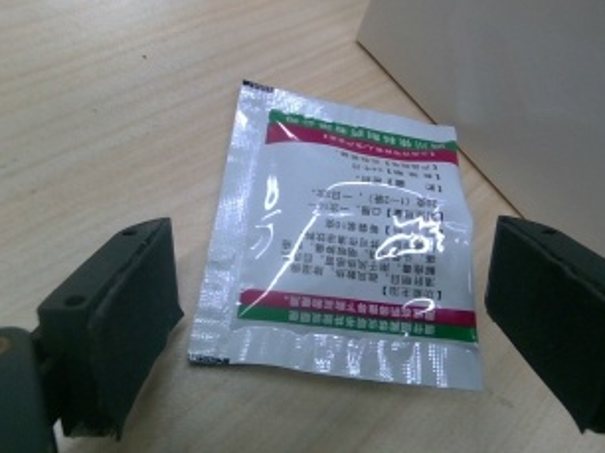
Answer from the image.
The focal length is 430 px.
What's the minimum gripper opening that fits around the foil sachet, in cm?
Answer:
6.9 cm
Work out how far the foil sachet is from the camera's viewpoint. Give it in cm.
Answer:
11.1 cm
